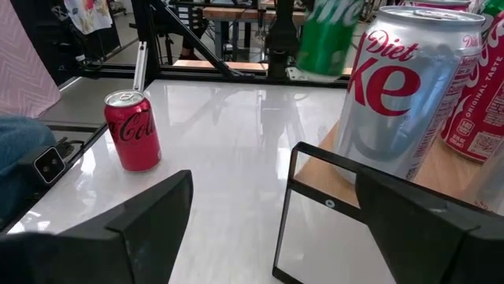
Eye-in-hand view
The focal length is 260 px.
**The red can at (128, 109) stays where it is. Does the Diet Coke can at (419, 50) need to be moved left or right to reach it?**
left

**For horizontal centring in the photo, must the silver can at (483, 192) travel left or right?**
left

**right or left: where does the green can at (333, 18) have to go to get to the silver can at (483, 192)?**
right

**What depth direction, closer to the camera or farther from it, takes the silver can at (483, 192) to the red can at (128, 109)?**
farther

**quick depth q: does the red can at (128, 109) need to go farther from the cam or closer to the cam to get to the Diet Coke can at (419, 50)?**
closer

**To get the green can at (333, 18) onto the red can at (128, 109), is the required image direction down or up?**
down

